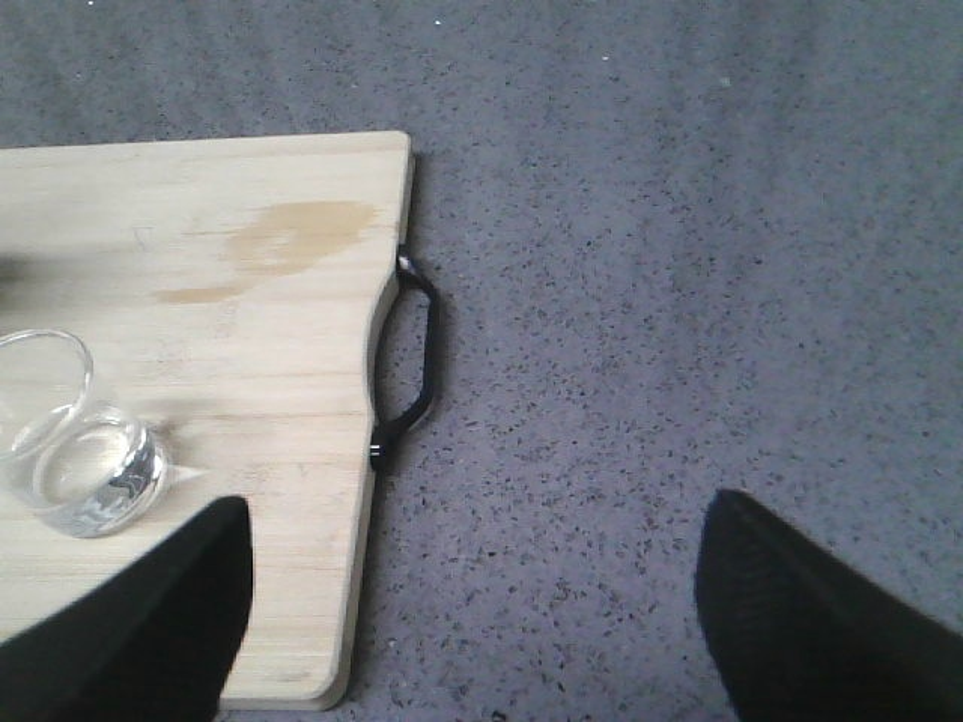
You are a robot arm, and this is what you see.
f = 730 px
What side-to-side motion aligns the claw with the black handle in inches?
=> 1.5 inches left
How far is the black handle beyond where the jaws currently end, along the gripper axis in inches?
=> 6.0 inches
